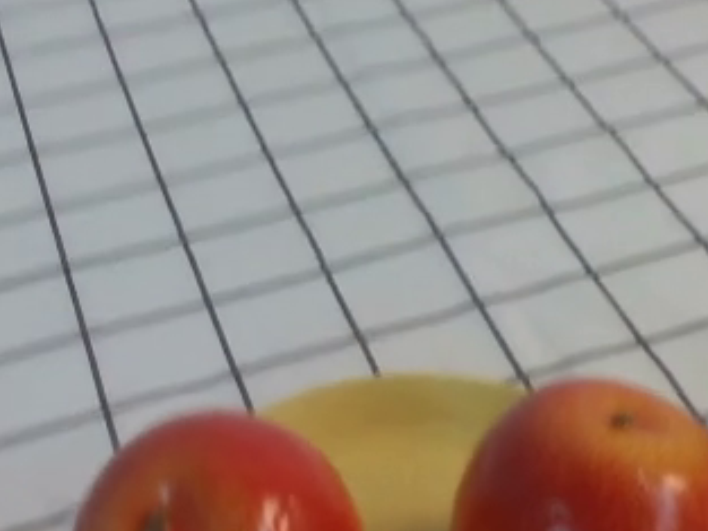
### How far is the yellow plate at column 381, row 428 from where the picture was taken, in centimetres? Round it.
Maybe 46 cm.

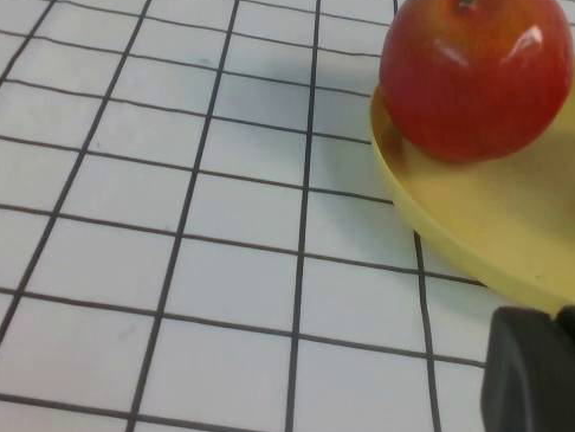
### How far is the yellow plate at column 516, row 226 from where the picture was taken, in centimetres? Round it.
Maybe 31 cm.

